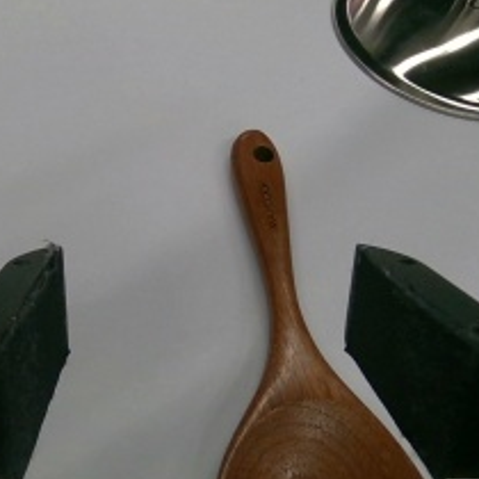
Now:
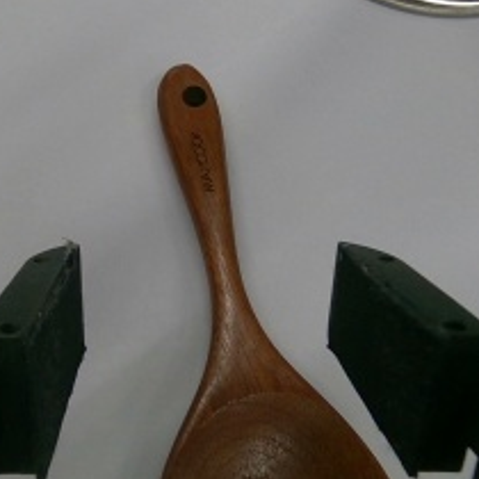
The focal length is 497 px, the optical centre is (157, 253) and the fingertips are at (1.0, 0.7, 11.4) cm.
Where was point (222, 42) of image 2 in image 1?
[285, 119]
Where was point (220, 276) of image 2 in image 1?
[280, 298]
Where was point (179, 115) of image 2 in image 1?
[249, 167]
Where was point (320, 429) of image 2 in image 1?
[364, 435]
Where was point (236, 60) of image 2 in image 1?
[294, 135]
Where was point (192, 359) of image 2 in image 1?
[251, 367]
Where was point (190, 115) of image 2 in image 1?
[259, 168]
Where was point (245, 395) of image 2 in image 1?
[300, 399]
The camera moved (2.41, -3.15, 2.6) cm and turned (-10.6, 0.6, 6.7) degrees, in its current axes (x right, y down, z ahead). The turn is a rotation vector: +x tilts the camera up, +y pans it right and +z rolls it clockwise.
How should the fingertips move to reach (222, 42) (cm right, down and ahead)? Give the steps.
Match in image 1: (285, 119)
Lens distortion: small
Without the rotation = (285, 119) rotated by (10.6, -0.6, -6.7) degrees = (265, -1)
Disparity in x = 265 - 222 = 43 px
Pixels from centre = 265 - 157 = 108 px
Depth = (focal length × move right - pixels from centre × move ahead) / disparity = (497 × 2.41 - 108 × 2.6) / 43 = (1197.77 - 280.8) / 43 = 916.97 / 43 = 21.3 cm
Right of the camera = (x - centre x) × depth / focal length = (222 - 157) × 21.3 / 497 = 2.8 cm
Down from the camera = (y - centre y) × depth / focal length = (42 - 253) × 21.3 / 497 = -9.0 cm
Offset = (right, down, depth) - fingertips = (2.8, -9.0, 21.3) - (1.0, 0.7, 11.4) = (1.8, -9.7, 9.9) cm
Between the fingers? no
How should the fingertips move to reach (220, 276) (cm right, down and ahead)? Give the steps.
Match in image 1: (280, 298)
Lens distortion: small
Without the rotation = (280, 298) rotated by (10.6, -0.6, -6.7) degrees = (274, 192)
Disparity in y = 192 - 276 = -84 px
Pixels from centre = 192 - 253 = -61 px
Depth = (focal length × move down - pixels from centre × move ahead) / disparity = (497 × (-3.15) - (-61) × 2.6) / (-84) = (-1565.55 - (-158.6)) / (-84) = -1406.95 / (-84) = 16.7 cm
Right of the camera = (x - centre x) × depth / focal length = (220 - 157) × 16.7 / 497 = 2.1 cm
Down from the camera = (y - centre y) × depth / focal length = (276 - 253) × 16.7 / 497 = 0.8 cm
Offset = (right, down, depth) - fingertips = (2.1, 0.8, 16.7) - (1.0, 0.7, 11.4) = (1.1, 0.1, 5.3) cm
Between the fingers? no
